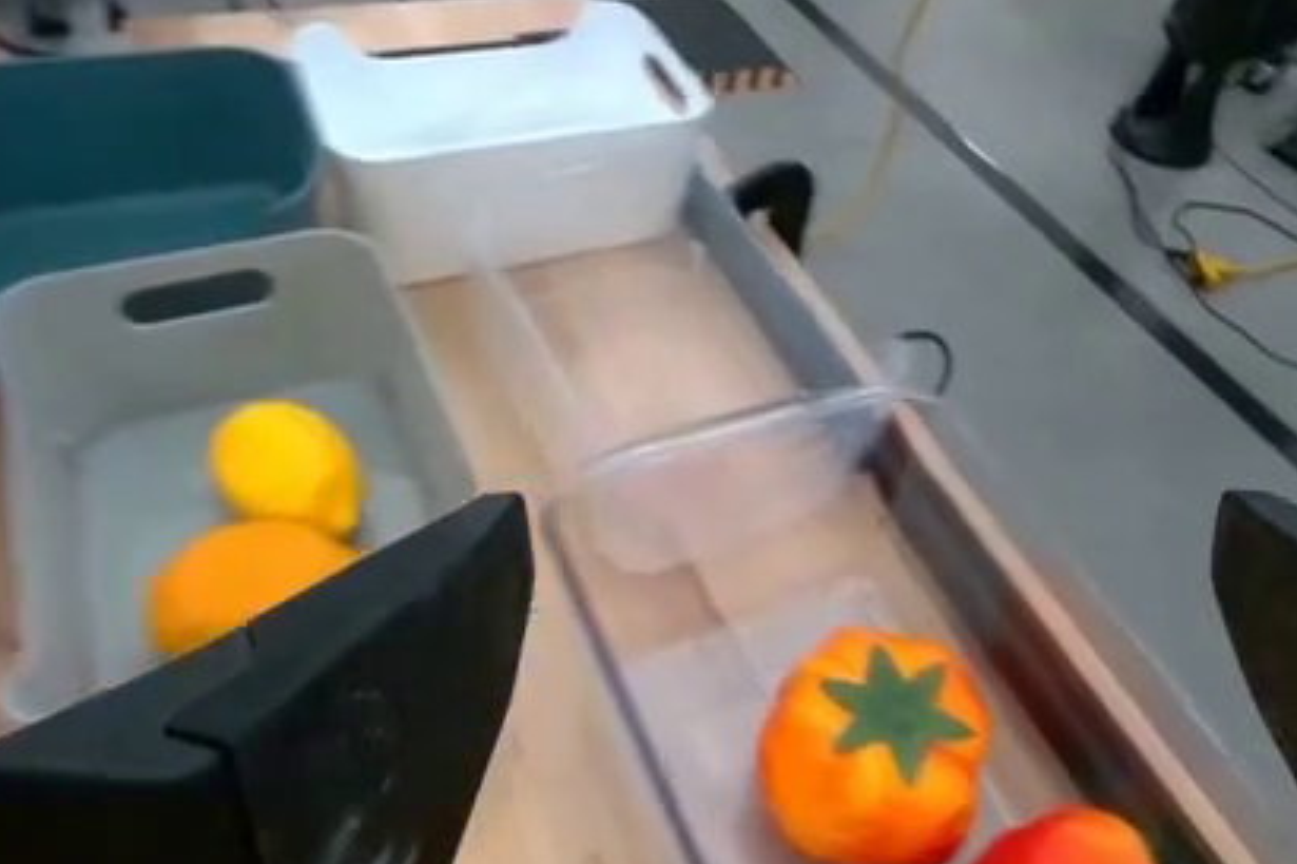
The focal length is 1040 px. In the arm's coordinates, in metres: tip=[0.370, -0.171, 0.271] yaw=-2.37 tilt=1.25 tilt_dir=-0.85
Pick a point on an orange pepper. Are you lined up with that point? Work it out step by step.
Orange pepper: pixel (884, 735)
Spot straight below the gripper: below the picture
Gap right in the picture ~ 0.057 m
Gap up in the picture ~ 0.102 m
Picture right, in the arm's axes = (cos(yaw), sin(yaw)) = (cos(-2.37), sin(-2.37)) = (-0.717, -0.697)
Picture up, in the arm's axes = (-sin(yaw), cos(yaw)) = (0.697, -0.717)
Move = gap right * picture right + gap up * picture up = 0.057 * (-0.717, -0.697) + 0.102 * (0.697, -0.717) = (0.030, -0.113) m
Goal = tip + move = (0.370, -0.171) + (0.030, -0.113) = (0.400, -0.284) m
Length of the move = sqrt(0.030**2 + (-0.113)**2) = 0.117 m
Lined up (within 0.02 m)? 0.117 >= 0.02, so no
